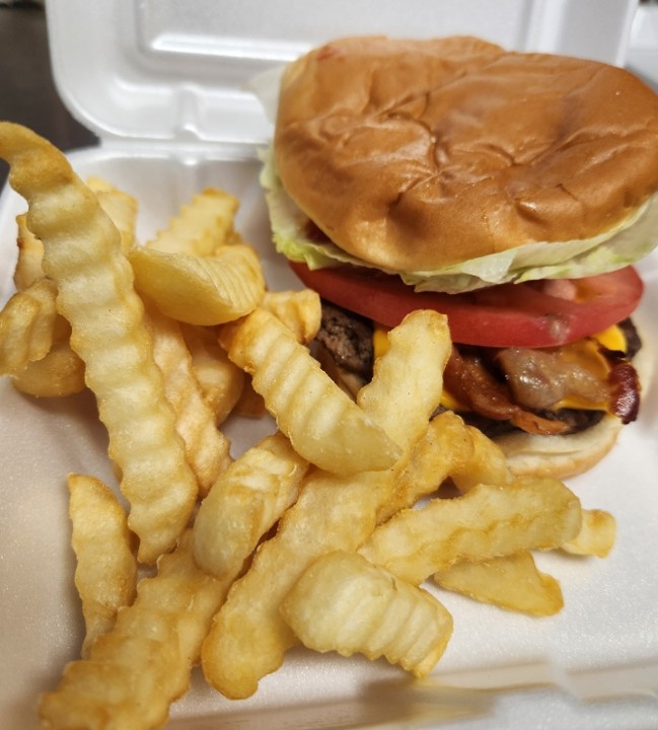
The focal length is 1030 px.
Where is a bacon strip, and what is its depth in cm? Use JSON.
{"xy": [491, 394], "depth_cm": 24.4}
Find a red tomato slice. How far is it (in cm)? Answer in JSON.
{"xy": [488, 304], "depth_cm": 24.9}
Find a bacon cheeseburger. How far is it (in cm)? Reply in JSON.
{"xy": [476, 225], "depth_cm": 23.1}
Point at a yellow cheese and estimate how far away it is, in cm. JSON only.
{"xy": [571, 402], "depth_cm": 24.8}
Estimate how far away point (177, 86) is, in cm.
32.9
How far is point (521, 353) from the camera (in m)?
0.246
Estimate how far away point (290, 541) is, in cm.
19.6
